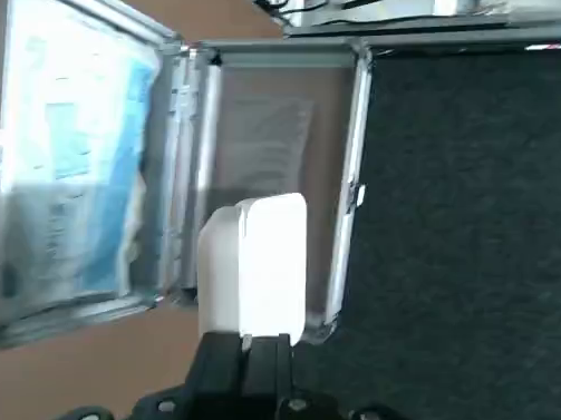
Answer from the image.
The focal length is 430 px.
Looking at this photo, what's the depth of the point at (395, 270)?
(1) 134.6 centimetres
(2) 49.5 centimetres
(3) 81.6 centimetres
3
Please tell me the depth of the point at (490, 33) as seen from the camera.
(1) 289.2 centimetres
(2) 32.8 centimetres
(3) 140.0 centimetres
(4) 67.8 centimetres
4
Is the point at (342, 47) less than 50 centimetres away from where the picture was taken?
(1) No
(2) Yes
2
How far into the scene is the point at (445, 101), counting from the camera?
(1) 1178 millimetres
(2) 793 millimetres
2
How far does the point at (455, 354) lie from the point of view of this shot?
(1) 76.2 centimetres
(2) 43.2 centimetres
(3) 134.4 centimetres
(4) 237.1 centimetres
1
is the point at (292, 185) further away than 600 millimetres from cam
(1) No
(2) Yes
1
